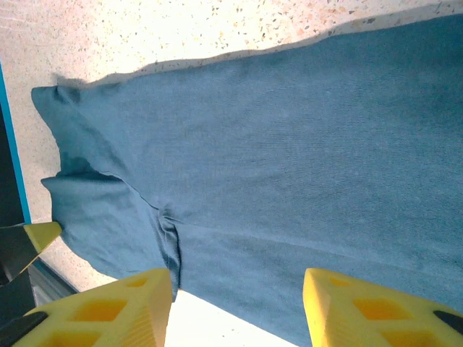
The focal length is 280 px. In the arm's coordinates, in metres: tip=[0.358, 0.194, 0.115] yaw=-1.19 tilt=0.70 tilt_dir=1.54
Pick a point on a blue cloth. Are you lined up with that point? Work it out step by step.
Blue cloth: at (240, 173)
Spot straight below the gripper: (339, 206)
Error right in the image ~ -0.075 m
Error up in the image ~ 0.012 m
Image right, in the arm's axes = (cos(yaw), sin(yaw)) = (cos(-1.19), sin(-1.19)) = (0.372, -0.928)
Image up, in the arm's axes = (-sin(yaw), cos(yaw)) = (0.928, 0.372)
Move = error right * image right + error up * image up = -0.075 * (0.372, -0.928) + 0.012 * (0.928, 0.372) = (-0.017, 0.074) m
Goal = tip + move = (0.358, 0.194) + (-0.017, 0.074) = (0.341, 0.268) m
Length of the move = sqrt((-0.017)**2 + 0.074**2) = 0.076 m
Lined up (within 0.02 m)? 0.076 >= 0.02, so no
